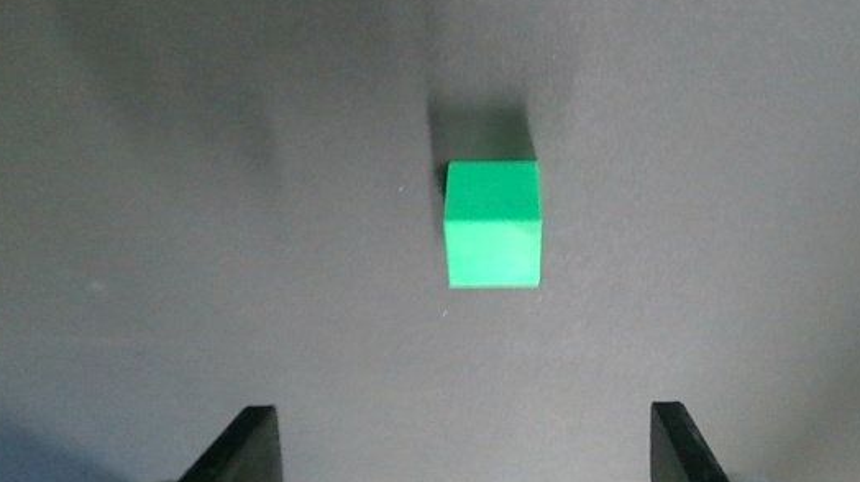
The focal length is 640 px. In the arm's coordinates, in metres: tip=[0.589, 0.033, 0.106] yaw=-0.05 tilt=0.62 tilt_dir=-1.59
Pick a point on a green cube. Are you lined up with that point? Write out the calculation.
Green cube: pixel (493, 202)
Where the gripper would land if lowered vertically: (471, 233)
Offset right in the image ≈ 0.008 m
Offset up in the image ≈ 0.005 m
Image right, in the arm's axes = (cos(yaw), sin(yaw)) = (cos(-0.05), sin(-0.05)) = (0.999, -0.050)
Image up, in the arm's axes = (-sin(yaw), cos(yaw)) = (0.050, 0.999)
Move = offset right · image right + offset up · image up = 0.008 · (0.999, -0.050) + 0.005 · (0.050, 0.999) = (0.008, 0.005) m
Target = tip + move = (0.589, 0.033) + (0.008, 0.005) = (0.597, 0.038) m
Length of the move = √(0.008² + 0.005²) = 0.009 m
Lined up (within 0.02 m)? 0.009 < 0.02, so yes
